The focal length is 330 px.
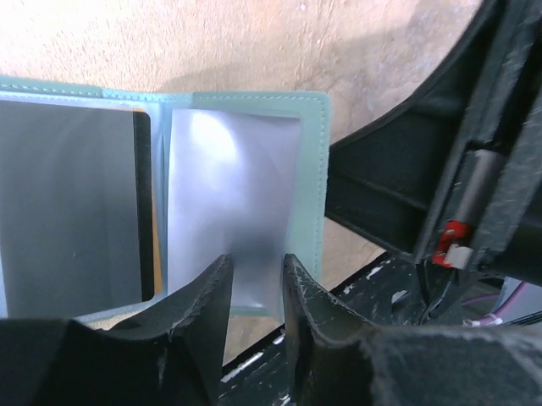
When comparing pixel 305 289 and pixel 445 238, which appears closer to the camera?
pixel 305 289

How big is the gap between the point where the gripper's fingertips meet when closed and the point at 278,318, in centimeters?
3.4

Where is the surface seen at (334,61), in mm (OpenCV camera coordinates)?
(36, -88, 200)

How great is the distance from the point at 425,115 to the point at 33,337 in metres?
0.134

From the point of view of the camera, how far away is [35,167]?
0.403 feet

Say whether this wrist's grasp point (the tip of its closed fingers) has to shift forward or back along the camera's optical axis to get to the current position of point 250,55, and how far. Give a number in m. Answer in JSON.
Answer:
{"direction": "forward", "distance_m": 0.022}

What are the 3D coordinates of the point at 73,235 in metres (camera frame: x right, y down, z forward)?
(-0.083, 0.012, 0.134)

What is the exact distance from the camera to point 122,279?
5.80 inches

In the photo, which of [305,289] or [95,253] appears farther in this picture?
[95,253]

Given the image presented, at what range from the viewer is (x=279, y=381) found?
0.218m

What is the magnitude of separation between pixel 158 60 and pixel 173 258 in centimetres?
9.1

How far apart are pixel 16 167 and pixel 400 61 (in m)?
0.231

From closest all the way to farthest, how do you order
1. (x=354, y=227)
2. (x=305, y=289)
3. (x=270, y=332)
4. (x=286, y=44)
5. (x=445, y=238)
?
(x=305, y=289) → (x=445, y=238) → (x=354, y=227) → (x=286, y=44) → (x=270, y=332)

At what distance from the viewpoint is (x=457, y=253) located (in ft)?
0.409

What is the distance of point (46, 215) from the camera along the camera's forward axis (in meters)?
0.128

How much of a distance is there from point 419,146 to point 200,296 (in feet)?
0.333

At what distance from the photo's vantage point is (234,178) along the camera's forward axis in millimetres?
143

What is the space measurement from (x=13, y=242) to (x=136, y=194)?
0.156 ft

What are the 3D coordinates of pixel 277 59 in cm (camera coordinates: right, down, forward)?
(0.1, -8.0, 17.9)

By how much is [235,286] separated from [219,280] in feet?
0.164

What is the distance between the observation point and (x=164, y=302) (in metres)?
0.089

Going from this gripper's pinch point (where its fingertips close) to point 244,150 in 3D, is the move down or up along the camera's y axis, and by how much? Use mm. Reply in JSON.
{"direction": "up", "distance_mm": 48}

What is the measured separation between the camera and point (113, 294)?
14.6 centimetres

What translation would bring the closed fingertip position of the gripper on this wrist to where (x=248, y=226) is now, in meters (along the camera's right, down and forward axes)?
(-0.004, -0.016, 0.001)

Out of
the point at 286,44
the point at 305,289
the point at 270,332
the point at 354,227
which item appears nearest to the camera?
the point at 305,289

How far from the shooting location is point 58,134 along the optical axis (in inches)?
4.90

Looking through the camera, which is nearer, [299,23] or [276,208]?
[276,208]
